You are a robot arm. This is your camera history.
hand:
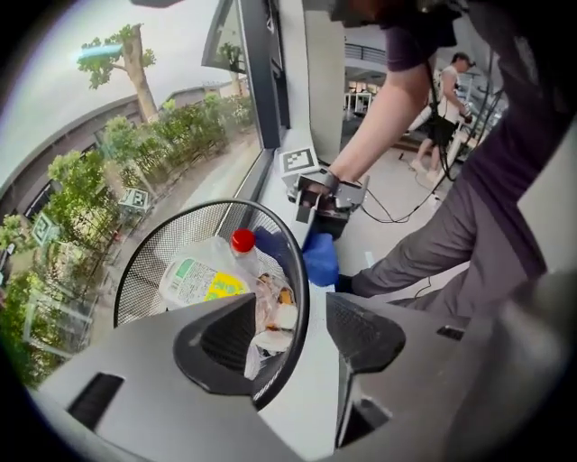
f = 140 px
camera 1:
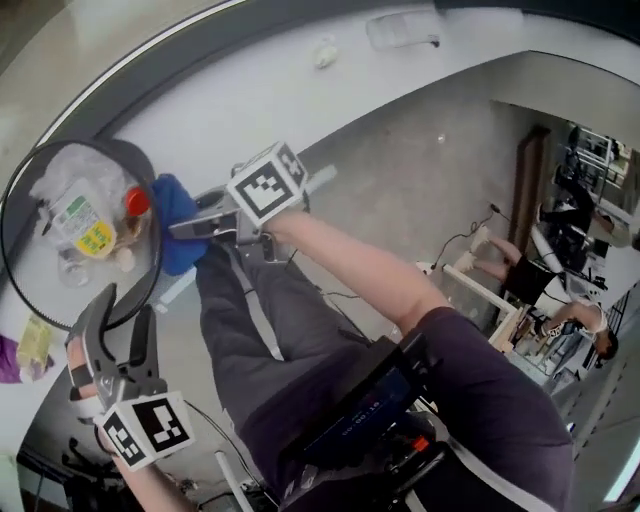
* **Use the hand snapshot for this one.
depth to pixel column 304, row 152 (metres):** 0.21
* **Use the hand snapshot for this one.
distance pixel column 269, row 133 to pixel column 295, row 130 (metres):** 0.72
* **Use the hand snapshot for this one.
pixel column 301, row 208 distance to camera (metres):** 0.20
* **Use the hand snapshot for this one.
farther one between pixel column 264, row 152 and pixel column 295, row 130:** pixel column 295, row 130
